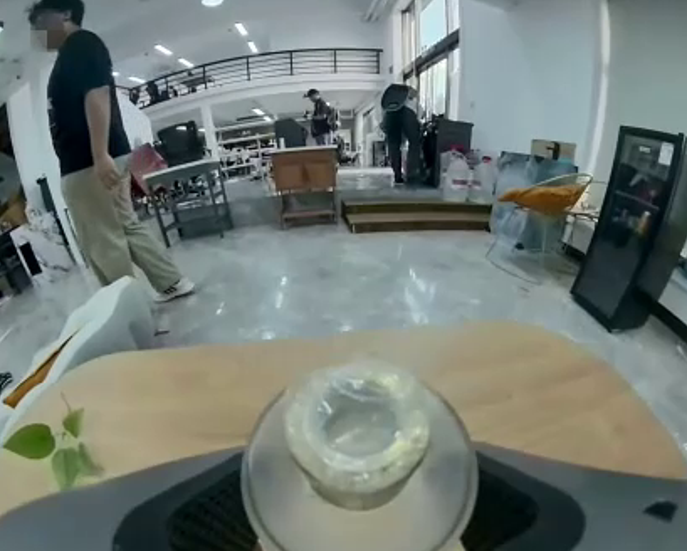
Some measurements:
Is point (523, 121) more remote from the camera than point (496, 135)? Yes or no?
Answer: No
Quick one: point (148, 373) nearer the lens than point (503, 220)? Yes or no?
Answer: Yes
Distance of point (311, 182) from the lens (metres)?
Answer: Approximately 2.48 metres
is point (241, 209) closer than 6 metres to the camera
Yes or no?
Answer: Yes
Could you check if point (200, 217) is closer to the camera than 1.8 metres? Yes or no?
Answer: No
